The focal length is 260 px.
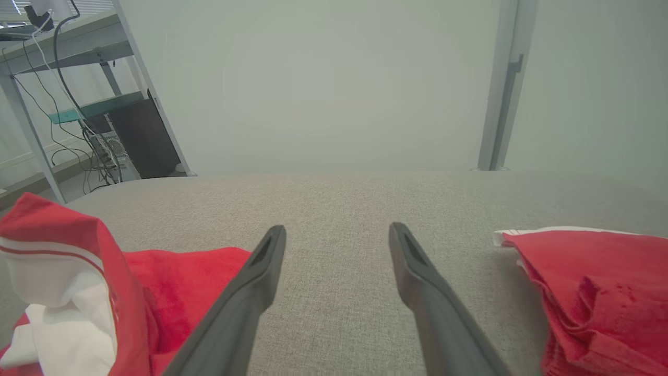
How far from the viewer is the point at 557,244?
6.21 inches

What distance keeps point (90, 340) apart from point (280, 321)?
0.155 meters

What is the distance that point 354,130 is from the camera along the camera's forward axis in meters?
0.714

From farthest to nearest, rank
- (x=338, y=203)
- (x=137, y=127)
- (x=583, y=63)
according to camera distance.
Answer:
(x=137, y=127) > (x=583, y=63) > (x=338, y=203)

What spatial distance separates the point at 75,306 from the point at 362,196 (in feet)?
1.024

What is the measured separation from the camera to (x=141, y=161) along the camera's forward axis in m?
1.447

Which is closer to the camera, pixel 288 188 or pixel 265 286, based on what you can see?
pixel 265 286

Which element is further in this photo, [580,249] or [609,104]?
[609,104]

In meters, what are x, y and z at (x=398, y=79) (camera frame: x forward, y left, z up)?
(0.621, -0.159, 0.317)

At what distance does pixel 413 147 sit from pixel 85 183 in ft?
6.851

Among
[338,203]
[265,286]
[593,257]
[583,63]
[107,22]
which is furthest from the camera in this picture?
[107,22]

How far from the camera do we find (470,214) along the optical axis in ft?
0.940

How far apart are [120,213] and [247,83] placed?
0.482 m

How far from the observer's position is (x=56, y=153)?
168.4 centimetres

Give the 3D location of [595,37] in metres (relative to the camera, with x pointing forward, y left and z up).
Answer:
(0.486, -0.531, 0.349)

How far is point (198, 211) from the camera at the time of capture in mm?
372

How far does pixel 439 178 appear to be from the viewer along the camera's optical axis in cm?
37.0

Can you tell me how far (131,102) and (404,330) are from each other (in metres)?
1.857

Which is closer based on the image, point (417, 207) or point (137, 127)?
point (417, 207)

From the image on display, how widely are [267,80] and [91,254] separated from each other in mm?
635

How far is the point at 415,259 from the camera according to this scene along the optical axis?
0.091 m

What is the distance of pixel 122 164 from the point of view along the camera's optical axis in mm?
1401

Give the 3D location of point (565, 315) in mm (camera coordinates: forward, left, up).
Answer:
(130, -122, -56)
